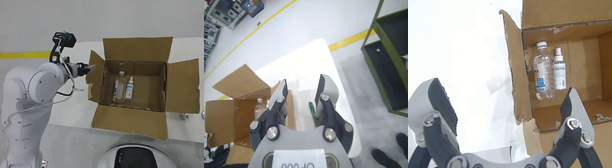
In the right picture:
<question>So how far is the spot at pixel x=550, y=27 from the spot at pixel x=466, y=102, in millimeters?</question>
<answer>347</answer>
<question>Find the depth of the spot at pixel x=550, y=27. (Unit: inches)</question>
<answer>11</answer>
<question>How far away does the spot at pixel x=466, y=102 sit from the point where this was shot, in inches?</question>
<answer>17</answer>
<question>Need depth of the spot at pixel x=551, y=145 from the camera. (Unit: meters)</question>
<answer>0.28</answer>
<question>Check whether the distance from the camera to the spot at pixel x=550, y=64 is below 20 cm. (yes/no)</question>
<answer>No.</answer>
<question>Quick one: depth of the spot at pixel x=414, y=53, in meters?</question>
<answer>0.40</answer>
